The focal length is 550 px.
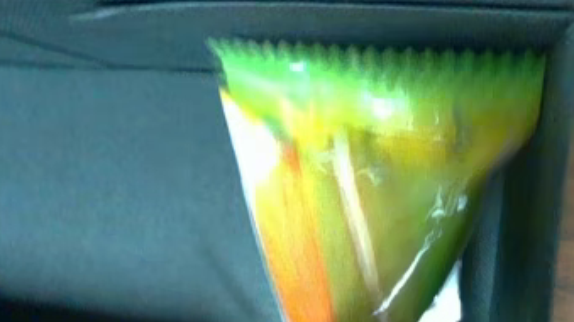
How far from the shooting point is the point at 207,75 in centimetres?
17.3

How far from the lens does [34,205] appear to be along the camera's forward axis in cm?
19.1

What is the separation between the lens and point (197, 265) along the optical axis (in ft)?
0.57

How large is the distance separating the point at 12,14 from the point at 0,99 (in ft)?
0.29

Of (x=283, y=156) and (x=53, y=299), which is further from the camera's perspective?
(x=53, y=299)

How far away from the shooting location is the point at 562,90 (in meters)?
0.07

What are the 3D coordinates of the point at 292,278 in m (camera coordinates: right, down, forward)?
(0.001, 0.021, 0.095)

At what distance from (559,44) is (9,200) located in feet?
0.58

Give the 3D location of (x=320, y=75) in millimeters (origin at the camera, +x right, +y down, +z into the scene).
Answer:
(6, -14, 93)

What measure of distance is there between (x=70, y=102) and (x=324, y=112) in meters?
0.12

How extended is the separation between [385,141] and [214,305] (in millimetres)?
105

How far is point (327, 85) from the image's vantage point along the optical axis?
9.3 cm

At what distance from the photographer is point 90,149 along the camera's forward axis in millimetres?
185

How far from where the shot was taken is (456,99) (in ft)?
0.28

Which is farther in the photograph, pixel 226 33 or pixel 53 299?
pixel 53 299

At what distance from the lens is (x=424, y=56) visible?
3.55 inches

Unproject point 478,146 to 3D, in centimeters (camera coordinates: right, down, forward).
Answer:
(3.1, -0.2, 8.5)

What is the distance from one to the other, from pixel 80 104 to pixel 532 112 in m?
0.14

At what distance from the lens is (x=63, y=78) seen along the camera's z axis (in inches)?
7.36

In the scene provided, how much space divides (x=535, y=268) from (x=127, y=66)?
0.14 meters
